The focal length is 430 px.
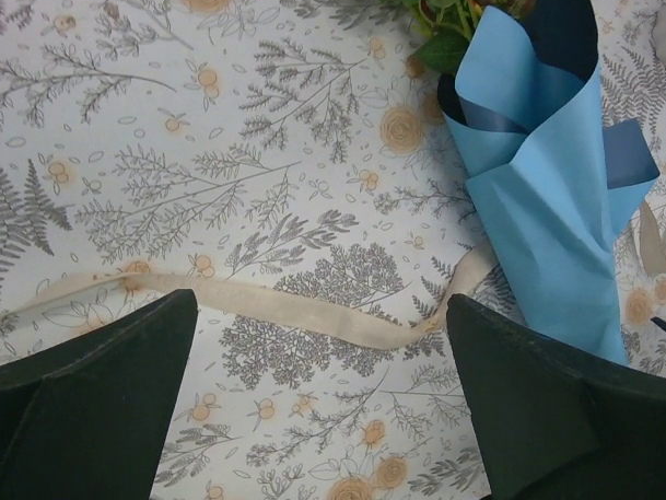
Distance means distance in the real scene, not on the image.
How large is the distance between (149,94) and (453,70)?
23.0 cm

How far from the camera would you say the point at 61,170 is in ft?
0.89

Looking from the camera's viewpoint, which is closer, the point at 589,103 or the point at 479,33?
the point at 589,103

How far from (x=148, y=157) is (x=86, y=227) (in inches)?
2.40

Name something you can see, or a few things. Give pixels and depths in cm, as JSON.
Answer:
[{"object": "ribbon", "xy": [311, 312], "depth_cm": 32.6}]

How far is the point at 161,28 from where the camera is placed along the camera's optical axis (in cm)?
29.0

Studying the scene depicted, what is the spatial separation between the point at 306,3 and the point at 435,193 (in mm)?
181

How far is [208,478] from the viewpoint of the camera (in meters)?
0.30

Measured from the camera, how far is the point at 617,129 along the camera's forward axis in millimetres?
414

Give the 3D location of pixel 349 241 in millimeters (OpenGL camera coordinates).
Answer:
(13, 7, -339)

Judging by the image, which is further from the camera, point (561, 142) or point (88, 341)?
point (561, 142)

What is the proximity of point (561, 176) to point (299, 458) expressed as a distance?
0.937 ft

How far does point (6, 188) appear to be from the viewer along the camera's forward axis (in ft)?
0.85

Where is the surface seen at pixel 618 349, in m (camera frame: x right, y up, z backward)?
(0.258, -0.090, -0.389)

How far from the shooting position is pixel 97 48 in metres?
0.28

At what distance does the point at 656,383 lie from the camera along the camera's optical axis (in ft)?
0.24

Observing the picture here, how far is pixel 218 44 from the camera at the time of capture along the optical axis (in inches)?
11.94
